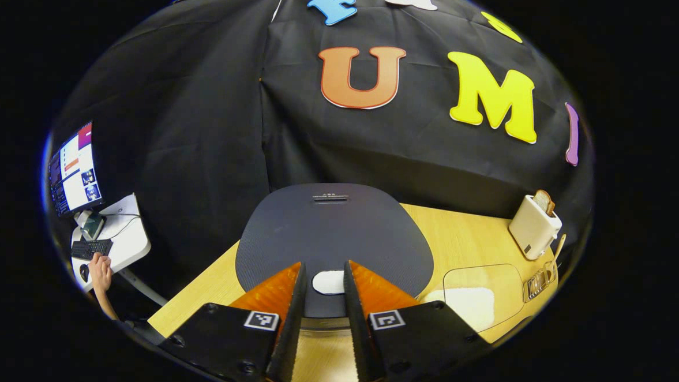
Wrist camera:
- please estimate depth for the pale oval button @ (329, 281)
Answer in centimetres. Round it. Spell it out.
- thirteen centimetres
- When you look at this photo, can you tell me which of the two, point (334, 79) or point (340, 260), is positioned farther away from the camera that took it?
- point (334, 79)
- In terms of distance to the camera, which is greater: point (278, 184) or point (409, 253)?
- point (278, 184)
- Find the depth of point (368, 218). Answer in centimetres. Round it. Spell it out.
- twenty-one centimetres
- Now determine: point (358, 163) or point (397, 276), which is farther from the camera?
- point (358, 163)
